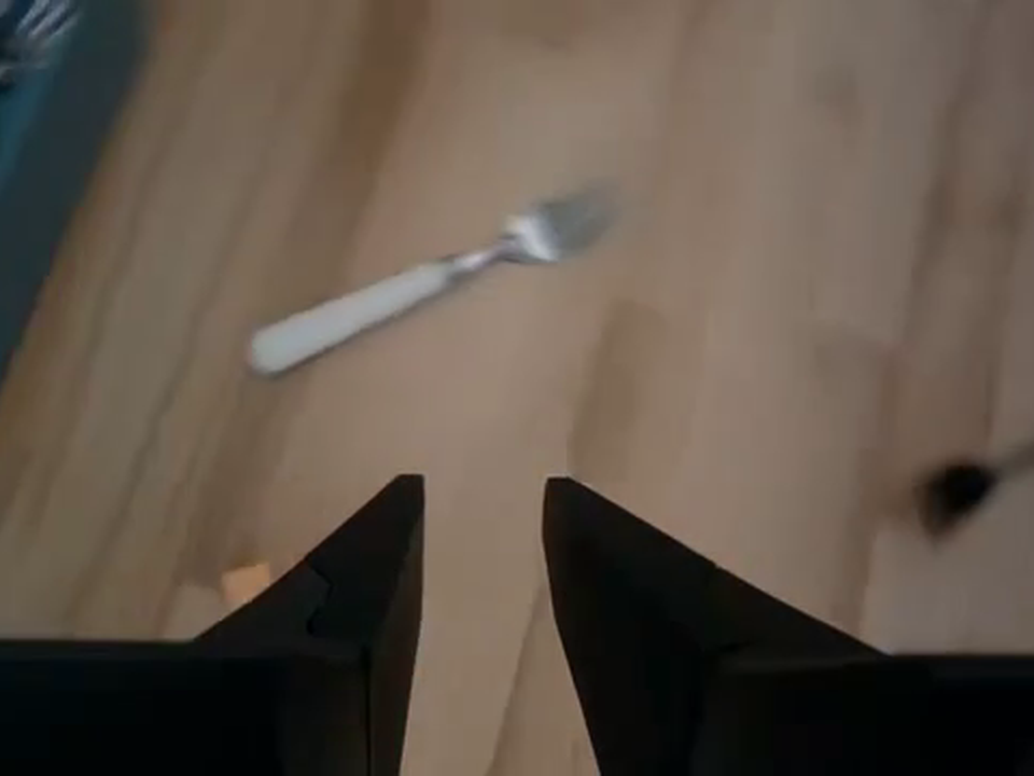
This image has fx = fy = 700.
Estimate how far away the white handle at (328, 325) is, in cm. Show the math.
True size ≈ 9.3 cm
Edge pixels: (250, 359), (460, 269)
Size in the image = √((460 − 250)² + (359 − 269)²) = 228 px
Distance from the camera = focal length × true size / size in the image = 700 × 9.3 / 228 = 28.6 cm
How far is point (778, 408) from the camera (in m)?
0.304
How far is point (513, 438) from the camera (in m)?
0.287
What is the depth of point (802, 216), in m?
0.319
